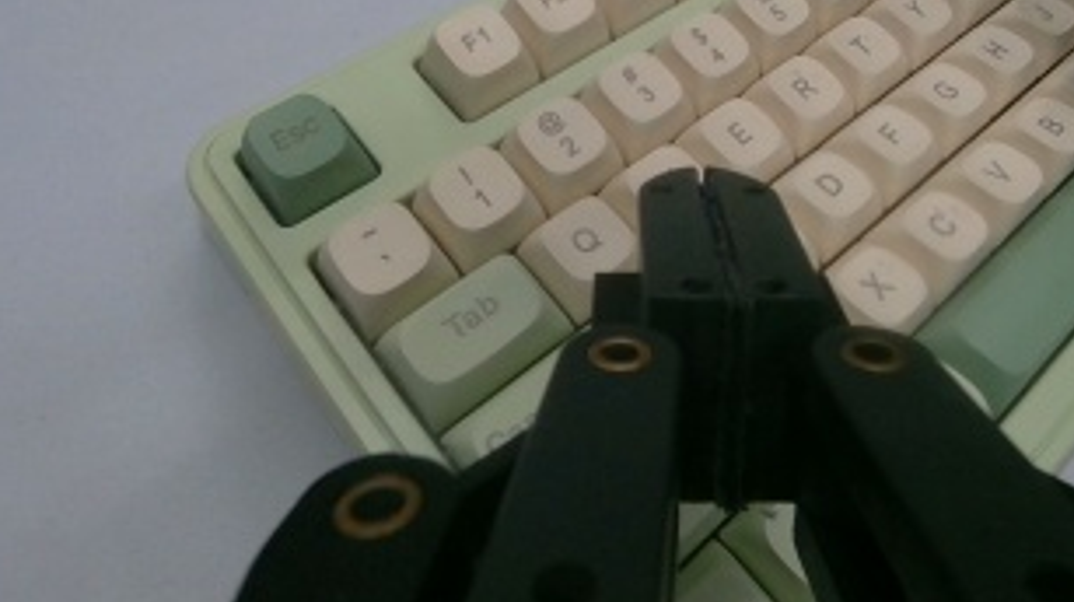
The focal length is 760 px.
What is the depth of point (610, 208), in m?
0.137
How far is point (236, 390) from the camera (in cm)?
14.5
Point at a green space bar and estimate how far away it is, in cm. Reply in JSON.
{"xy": [998, 330], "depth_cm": 12.8}
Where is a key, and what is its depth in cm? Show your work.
Pixel: (386, 267)
Endpoints: (338, 296), (425, 232)
Apparent size = sqrt((425 - 338)^2 + (296 - 232)^2) = 108 px
True size: about 1.7 cm
Depth = focal length * true size / apparent size = 760 * 1.7 / 108 = 12.0 cm
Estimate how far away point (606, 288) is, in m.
0.086
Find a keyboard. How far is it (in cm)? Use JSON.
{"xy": [827, 33], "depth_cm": 16.4}
